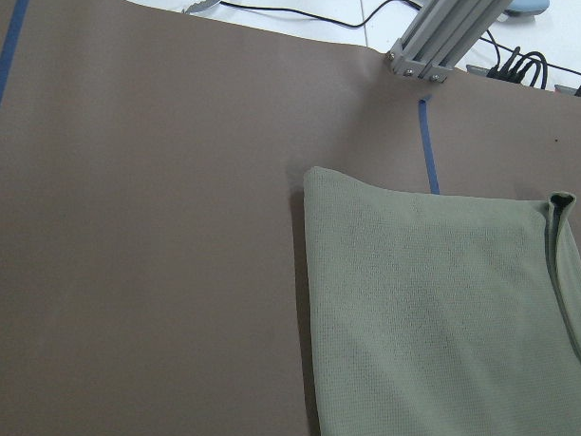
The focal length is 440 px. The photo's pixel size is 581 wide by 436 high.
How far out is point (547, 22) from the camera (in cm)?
82.9

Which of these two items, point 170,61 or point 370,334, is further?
point 170,61

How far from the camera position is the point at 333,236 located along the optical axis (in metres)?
0.388

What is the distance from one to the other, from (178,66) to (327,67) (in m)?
0.156

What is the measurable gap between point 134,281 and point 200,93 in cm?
18.5

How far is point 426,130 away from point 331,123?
0.110 m

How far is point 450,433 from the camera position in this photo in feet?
1.129

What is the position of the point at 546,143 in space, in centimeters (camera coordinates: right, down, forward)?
(30.5, -8.8, 52.7)

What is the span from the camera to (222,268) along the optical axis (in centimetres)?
34.9

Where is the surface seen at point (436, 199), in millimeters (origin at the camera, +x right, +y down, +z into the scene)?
(145, -19, 439)

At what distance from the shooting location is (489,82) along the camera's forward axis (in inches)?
21.30

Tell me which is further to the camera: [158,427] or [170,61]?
[170,61]

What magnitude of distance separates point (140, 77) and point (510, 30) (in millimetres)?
681

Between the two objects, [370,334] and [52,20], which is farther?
[52,20]

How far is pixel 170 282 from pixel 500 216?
337 mm

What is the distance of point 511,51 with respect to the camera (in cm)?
74.1

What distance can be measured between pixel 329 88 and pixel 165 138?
0.180 m

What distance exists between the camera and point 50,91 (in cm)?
36.6

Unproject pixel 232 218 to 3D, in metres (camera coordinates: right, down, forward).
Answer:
(-0.049, 0.001, 0.369)

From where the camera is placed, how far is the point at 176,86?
0.405 m

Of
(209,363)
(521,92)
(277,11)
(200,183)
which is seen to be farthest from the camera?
(277,11)

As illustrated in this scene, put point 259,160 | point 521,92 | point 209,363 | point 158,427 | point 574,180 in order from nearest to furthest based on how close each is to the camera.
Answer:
1. point 158,427
2. point 209,363
3. point 259,160
4. point 574,180
5. point 521,92

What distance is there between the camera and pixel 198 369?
0.314 meters
